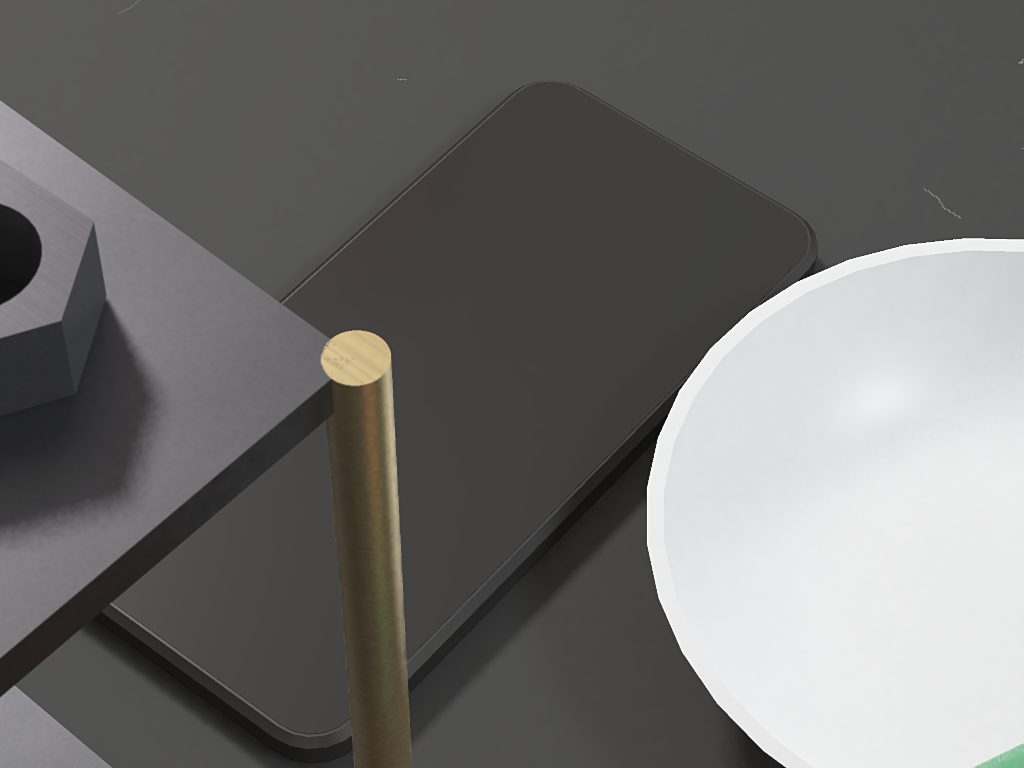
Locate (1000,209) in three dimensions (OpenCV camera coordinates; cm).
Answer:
(9.9, -3.5, 58.3)

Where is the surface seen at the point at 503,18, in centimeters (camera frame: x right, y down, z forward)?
(-0.2, -7.8, 61.6)

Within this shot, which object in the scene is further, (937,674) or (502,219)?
(502,219)

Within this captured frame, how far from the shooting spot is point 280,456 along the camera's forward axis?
1.089 feet

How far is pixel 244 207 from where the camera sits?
0.58 meters

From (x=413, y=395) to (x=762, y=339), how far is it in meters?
0.07

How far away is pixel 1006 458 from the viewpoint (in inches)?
21.23

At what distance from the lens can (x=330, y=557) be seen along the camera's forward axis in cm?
52.0

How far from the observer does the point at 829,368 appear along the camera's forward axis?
53.8 centimetres

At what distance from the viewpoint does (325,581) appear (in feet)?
1.70

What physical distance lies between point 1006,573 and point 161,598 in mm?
153

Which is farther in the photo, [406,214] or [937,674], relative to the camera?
[406,214]

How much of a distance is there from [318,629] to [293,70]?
146 millimetres

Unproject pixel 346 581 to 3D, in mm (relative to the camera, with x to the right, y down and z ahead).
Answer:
(-21, 25, 364)

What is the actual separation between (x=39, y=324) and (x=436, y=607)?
0.20 meters

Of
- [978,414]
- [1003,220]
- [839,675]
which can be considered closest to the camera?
[839,675]

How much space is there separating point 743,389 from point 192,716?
0.381 ft

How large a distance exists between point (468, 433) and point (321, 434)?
2.7cm

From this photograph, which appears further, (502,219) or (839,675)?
(502,219)

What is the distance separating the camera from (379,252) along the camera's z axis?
56.5 cm

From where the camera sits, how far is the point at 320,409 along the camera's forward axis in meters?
0.33

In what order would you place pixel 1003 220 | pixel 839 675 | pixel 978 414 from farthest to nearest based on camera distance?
pixel 1003 220
pixel 978 414
pixel 839 675

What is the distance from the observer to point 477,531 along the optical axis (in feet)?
1.72
